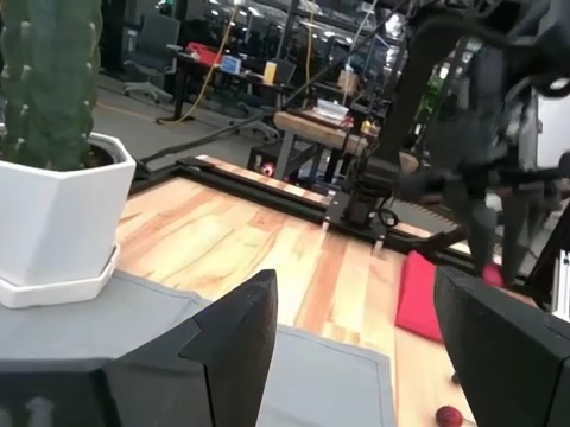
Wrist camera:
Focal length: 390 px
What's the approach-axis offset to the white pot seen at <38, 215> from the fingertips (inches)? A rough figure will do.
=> 8 inches
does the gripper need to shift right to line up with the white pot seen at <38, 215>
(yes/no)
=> no
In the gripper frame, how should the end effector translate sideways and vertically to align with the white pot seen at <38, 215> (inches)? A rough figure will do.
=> left: 9 inches / down: 2 inches
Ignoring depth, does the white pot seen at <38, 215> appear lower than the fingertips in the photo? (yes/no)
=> no
